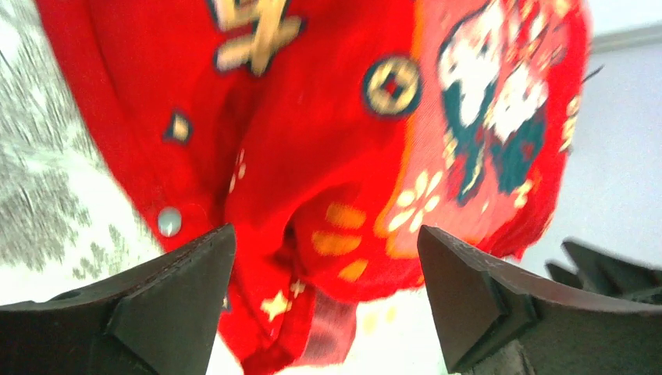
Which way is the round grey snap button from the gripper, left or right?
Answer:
Left
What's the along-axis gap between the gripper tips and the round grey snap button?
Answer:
About 3.3cm
